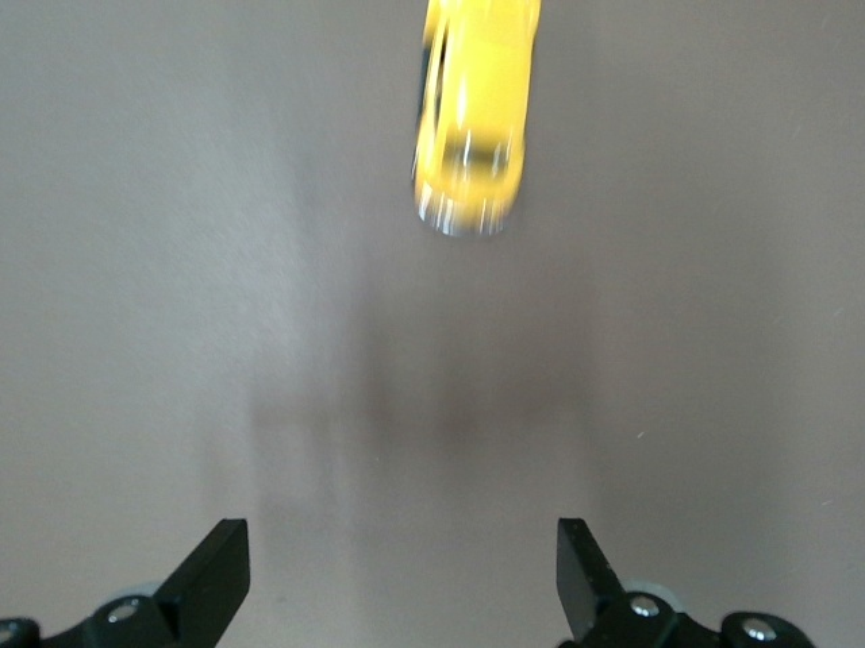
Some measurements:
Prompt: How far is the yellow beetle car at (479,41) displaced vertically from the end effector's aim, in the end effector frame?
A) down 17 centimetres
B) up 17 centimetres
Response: B

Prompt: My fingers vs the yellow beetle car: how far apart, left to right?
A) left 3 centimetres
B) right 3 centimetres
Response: B

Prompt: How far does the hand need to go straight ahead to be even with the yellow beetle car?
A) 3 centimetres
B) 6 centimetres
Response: B

